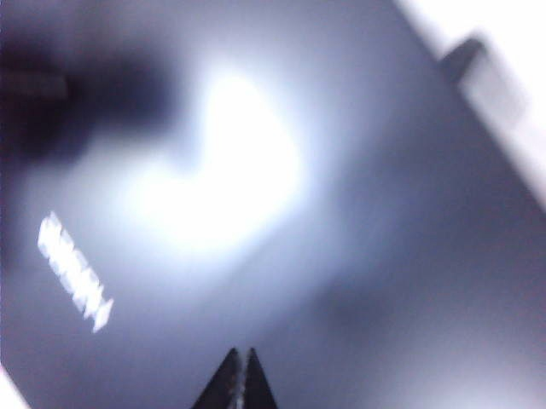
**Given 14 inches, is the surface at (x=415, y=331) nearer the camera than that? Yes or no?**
Yes.

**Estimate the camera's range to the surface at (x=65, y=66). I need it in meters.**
~0.165 meters.

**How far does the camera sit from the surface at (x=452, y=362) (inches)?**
~5.7 inches.

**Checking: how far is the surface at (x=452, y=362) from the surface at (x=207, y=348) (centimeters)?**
~9.7 centimeters.

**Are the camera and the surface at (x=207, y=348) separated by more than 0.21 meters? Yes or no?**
No.

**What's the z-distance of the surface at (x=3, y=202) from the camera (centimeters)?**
~17.9 centimeters.

